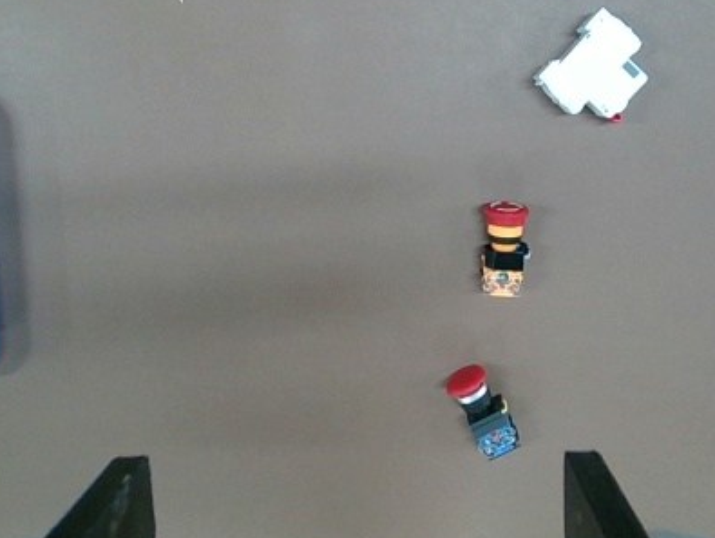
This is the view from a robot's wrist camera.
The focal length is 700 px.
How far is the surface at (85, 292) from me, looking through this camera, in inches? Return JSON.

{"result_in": 26.1}

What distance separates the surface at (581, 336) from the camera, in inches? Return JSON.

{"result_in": 24.5}

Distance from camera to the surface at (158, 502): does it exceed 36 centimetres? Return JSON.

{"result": true}

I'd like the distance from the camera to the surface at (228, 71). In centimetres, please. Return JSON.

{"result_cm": 59.6}

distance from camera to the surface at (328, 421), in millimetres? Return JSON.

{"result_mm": 668}

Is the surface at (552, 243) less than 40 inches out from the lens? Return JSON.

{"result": true}

